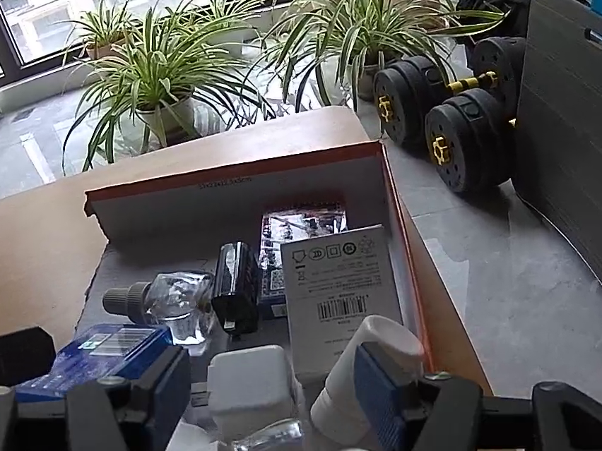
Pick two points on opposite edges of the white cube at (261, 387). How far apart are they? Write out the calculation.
Physical size ≈ 4.4 cm
Edges: (208, 402), (294, 379)
Size in pixels = √((294 − 208)² + (402 − 379)²) = 89 px
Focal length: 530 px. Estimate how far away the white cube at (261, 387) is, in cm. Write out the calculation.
Depth = focal length × physical size ÷ size in pixels = 530 × 4.4 ÷ 89 = 26.2 cm
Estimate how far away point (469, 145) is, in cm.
84.9
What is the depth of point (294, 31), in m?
1.149
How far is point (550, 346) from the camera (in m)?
0.665
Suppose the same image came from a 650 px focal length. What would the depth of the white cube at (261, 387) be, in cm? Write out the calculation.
Depth = focal length × physical size ÷ size in pixels = 650 × 4.4 ÷ 89 = 32.1 cm
